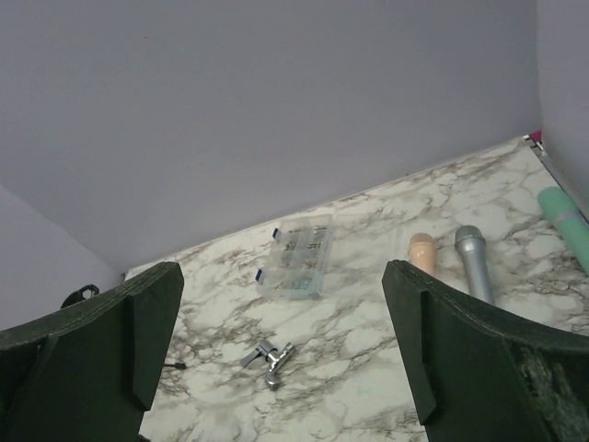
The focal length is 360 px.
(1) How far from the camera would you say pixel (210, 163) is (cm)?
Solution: 84.1 cm
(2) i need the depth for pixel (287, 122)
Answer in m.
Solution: 0.759 m
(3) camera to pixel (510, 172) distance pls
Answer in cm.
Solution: 70.3 cm
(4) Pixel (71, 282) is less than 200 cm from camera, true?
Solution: Yes
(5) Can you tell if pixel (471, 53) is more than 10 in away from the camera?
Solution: Yes
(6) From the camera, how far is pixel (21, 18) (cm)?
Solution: 63.6 cm
